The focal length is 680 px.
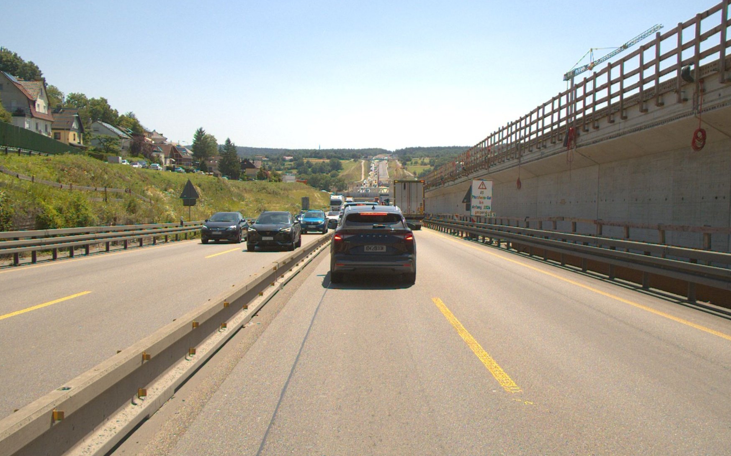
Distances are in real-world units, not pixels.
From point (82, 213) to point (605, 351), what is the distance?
2348 centimetres

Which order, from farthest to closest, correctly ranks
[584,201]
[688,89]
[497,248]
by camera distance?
1. [584,201]
2. [497,248]
3. [688,89]

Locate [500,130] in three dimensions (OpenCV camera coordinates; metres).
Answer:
(8.49, -5.82, 42.13)

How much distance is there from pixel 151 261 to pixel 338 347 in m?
14.0

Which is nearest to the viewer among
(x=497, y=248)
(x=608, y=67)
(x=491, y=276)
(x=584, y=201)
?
(x=491, y=276)

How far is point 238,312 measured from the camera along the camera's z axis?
29.4ft

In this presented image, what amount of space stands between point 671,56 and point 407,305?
40.1 ft

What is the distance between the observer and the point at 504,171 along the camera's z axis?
139 feet

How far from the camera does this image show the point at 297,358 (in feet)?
23.2

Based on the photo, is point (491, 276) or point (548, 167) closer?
point (491, 276)

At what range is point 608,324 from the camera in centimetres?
928

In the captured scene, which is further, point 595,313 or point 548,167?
point 548,167

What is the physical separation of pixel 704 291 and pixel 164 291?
10.4 meters

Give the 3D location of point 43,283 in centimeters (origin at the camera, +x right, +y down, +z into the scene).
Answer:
(-668, 110, 1413)

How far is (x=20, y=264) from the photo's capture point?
18790 millimetres

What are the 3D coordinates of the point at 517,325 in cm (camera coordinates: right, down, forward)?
(205, 125, 912)

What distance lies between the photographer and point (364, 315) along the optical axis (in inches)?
389

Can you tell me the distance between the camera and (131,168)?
236 feet

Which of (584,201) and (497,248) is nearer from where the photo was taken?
(497,248)

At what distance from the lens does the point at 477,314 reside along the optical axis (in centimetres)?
1019

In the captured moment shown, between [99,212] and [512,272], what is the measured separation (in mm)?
20048

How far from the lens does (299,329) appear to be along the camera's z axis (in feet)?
28.7

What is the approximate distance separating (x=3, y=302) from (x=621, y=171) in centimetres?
2089
